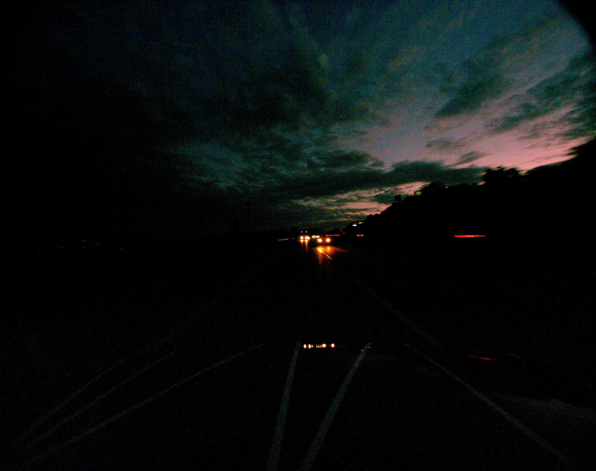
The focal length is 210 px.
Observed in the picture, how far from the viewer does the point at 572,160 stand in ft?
90.4

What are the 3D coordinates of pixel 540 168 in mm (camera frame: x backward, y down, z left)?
(-40180, -13303, -46284)

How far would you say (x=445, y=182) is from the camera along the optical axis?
195 ft

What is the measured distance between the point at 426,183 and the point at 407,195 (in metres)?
15.8

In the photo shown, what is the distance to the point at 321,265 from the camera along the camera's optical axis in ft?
37.8

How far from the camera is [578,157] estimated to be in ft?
86.1

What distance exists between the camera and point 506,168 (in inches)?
1592

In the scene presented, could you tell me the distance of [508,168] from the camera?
38.9m

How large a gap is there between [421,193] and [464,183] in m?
10.2

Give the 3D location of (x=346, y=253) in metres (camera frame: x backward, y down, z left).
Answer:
(-17.72, 1.31, -3.99)

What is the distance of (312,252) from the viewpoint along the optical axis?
19.7 meters

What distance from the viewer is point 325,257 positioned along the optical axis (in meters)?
15.1

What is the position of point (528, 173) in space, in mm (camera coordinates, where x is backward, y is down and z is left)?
(-41741, -12875, -45751)

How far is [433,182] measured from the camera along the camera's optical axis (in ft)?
203

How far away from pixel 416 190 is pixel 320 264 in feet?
215
